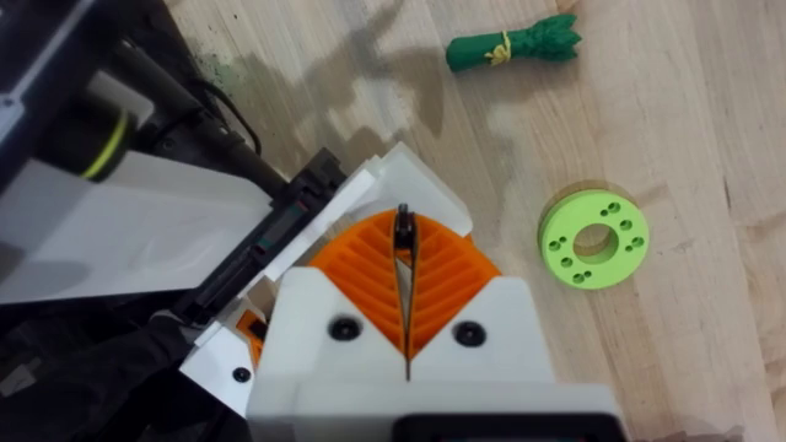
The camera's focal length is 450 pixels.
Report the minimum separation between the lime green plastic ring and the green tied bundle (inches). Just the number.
4
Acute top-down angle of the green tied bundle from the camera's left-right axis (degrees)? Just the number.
10
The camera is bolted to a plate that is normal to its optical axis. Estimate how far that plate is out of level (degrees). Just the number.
19
